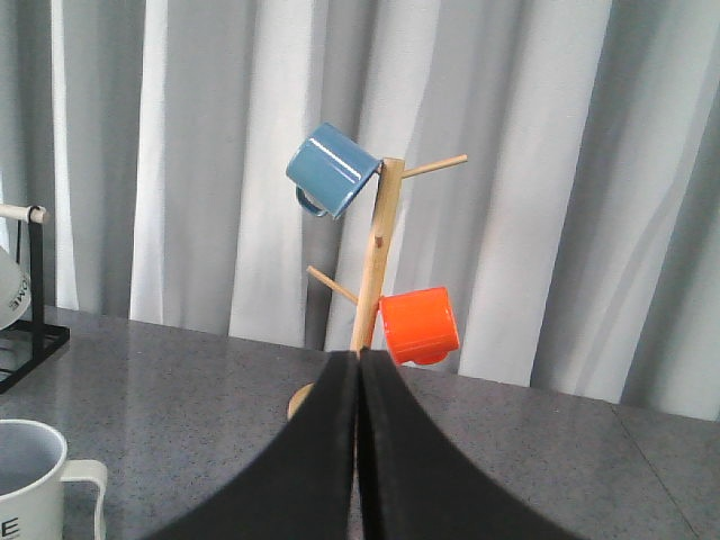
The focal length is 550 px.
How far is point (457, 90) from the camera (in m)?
0.653
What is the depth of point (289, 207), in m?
0.695
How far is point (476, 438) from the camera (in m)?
0.609
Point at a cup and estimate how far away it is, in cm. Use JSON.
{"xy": [329, 168], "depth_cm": 50.6}
